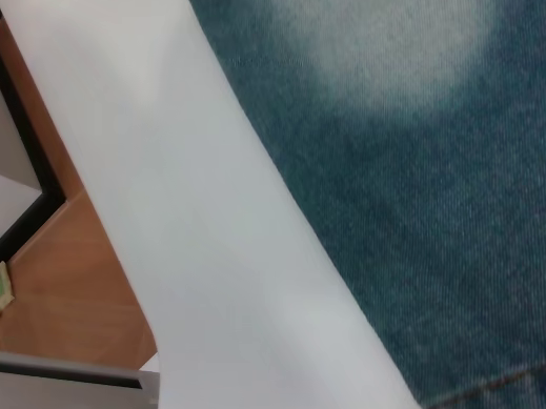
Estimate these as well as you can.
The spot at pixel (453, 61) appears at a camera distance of 10.2 in.
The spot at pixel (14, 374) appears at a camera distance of 23.3 in.
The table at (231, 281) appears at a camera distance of 11.0 in.
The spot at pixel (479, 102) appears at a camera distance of 9.7 in.
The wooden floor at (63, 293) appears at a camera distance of 58.4 in.
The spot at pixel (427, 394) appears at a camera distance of 8.6 in.
